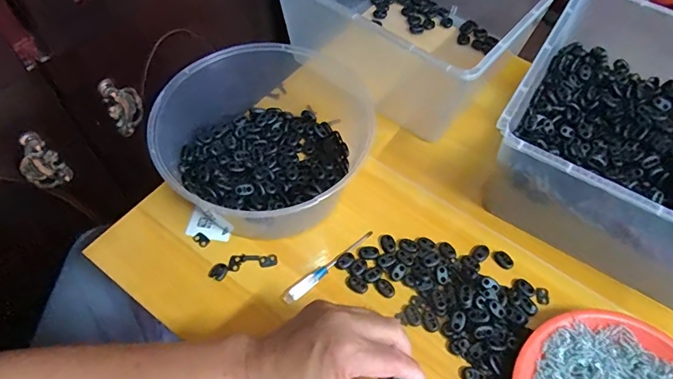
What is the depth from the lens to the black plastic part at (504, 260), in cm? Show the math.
Edge pixels: (494, 251), (511, 267)
True span parallel to the image plane ≈ 2.6 cm
Span in the image = √((511 - 494)² + (267 - 251)²) = 23 px
Focal length ≈ 450 px
Distance from the camera = focal length × true span / span in the image = 450 × 2.6 / 23 = 50.9 cm
